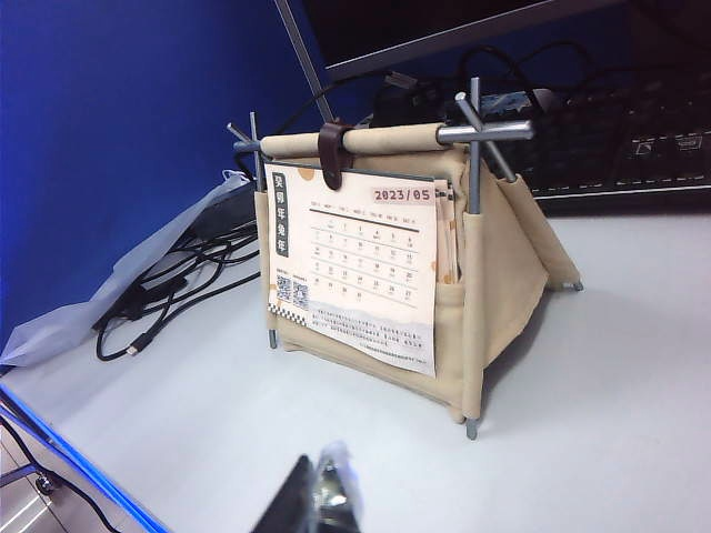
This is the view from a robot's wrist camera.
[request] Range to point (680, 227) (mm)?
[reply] ~353 mm
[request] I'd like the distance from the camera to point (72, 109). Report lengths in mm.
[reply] ~581 mm
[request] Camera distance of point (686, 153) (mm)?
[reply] ~359 mm
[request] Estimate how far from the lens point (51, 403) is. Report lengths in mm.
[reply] ~464 mm
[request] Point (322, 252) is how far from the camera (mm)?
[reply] ~333 mm
